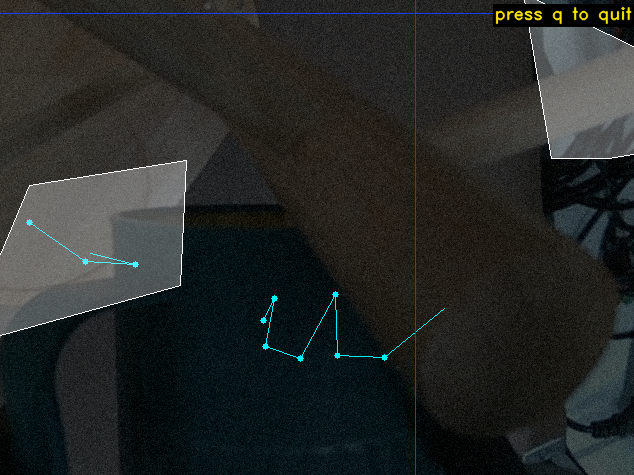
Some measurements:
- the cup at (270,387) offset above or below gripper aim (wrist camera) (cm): up by 3.1
